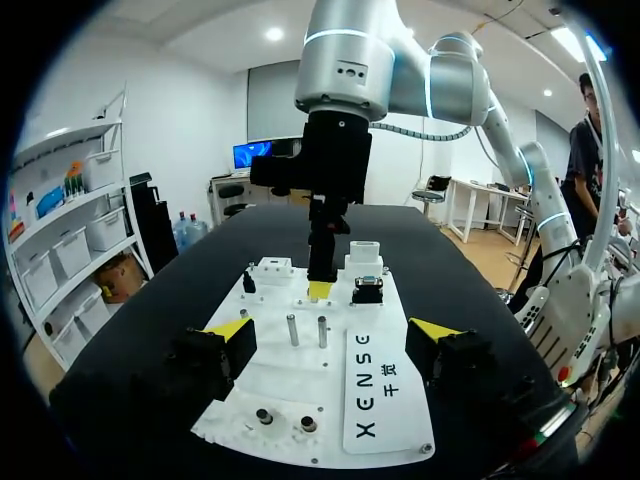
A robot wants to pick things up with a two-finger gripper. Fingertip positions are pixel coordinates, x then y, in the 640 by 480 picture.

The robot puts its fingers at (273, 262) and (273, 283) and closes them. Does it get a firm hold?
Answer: Yes

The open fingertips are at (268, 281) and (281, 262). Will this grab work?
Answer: Yes

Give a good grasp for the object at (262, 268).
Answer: [[258, 282], [297, 263]]

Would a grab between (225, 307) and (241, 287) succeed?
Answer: No

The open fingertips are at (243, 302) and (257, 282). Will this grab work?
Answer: Yes

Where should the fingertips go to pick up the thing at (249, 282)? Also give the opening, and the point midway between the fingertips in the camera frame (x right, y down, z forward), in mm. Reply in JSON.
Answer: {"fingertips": [[236, 293], [265, 289]], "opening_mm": 43, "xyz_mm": [-110, 66, 275]}

